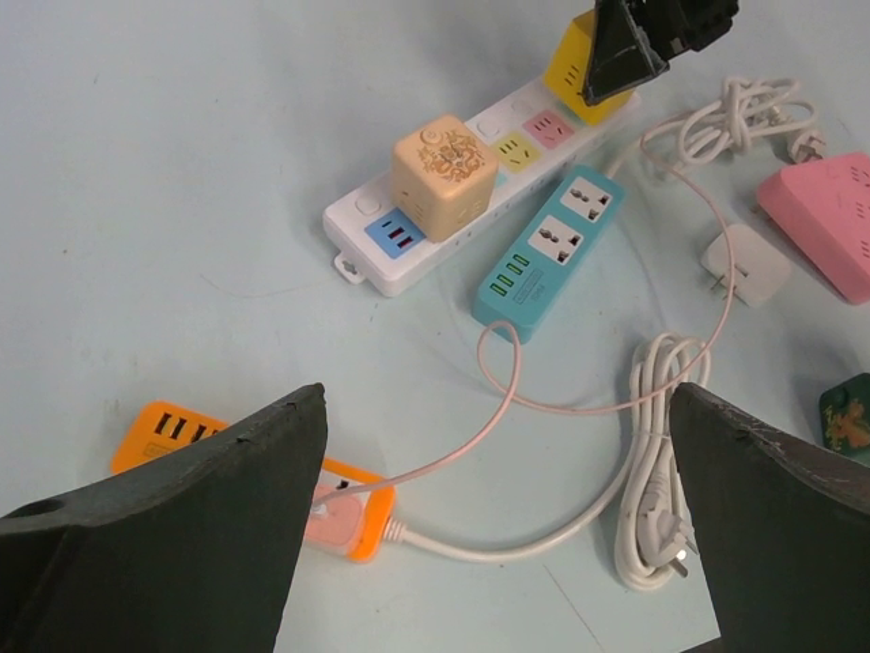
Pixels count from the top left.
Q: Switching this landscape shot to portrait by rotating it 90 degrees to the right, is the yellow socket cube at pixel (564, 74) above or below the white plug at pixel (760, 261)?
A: above
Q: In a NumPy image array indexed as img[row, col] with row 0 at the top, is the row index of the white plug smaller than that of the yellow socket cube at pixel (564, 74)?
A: no
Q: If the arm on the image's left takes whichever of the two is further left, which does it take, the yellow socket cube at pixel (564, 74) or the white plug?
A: the yellow socket cube
